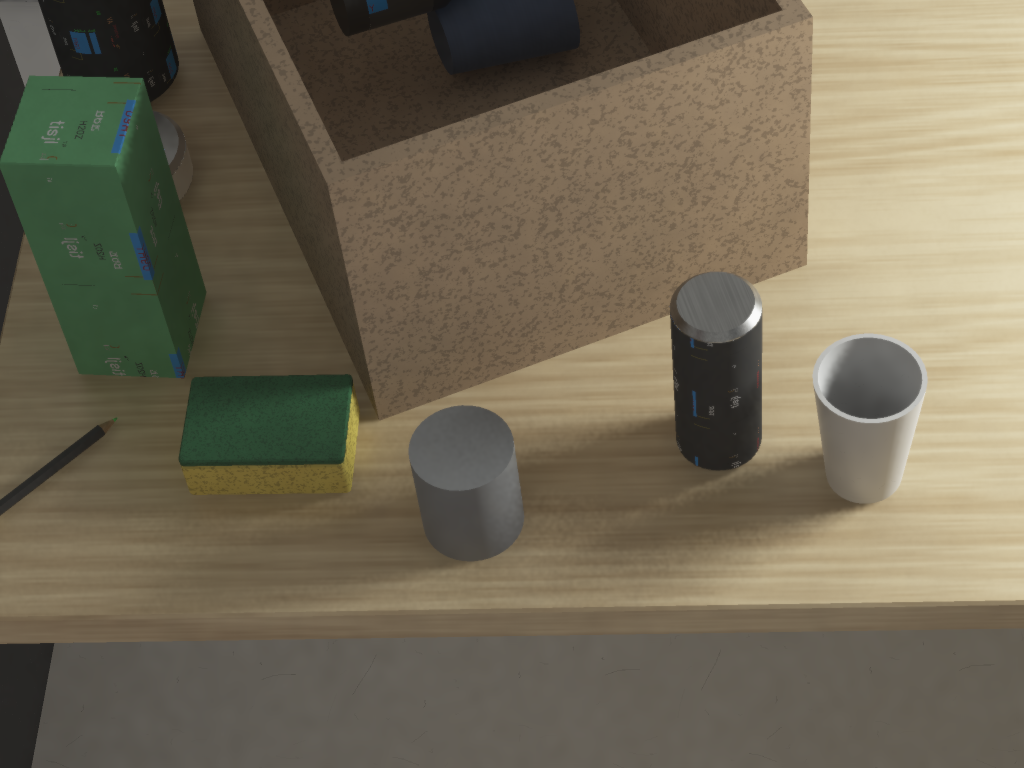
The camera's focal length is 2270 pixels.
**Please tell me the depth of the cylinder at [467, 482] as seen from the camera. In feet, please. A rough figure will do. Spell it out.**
Four feet

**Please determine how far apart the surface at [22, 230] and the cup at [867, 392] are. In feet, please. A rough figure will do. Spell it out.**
Four feet

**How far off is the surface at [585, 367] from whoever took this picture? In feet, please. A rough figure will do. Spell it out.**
Five feet

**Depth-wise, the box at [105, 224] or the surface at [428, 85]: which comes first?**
The box at [105, 224]

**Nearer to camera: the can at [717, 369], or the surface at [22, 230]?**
The can at [717, 369]

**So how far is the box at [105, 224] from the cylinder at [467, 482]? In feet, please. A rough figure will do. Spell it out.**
One foot

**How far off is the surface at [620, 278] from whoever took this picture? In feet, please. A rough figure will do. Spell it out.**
Five feet

